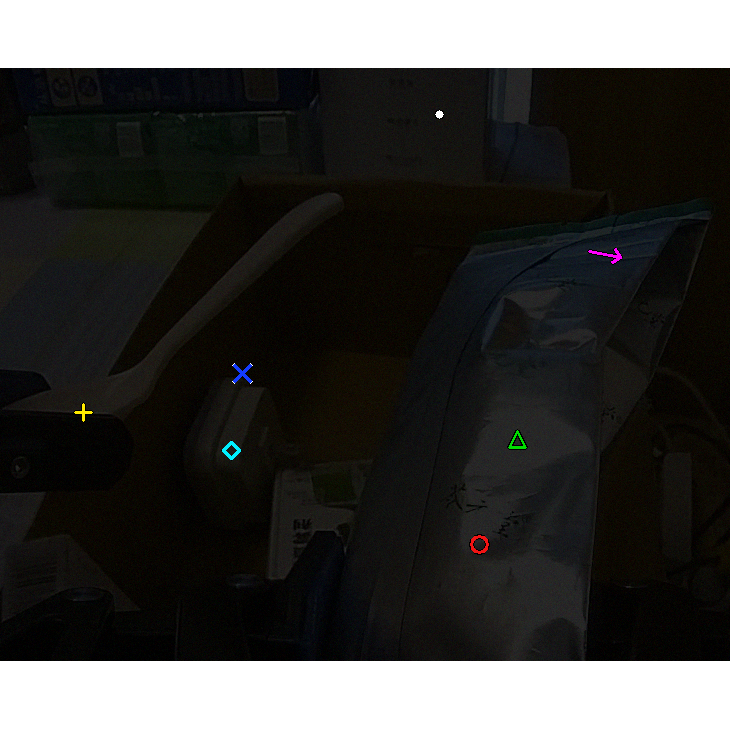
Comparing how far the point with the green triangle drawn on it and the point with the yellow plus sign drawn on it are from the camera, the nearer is the point with the green triangle drawn on it.
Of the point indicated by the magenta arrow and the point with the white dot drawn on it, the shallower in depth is the point indicated by the magenta arrow.
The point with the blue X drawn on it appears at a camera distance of 44.6 centimetres.
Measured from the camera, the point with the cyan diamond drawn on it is 35.1 centimetres away.
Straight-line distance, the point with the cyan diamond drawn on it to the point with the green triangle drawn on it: 25.6 centimetres.
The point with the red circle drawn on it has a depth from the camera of 10.2 centimetres.
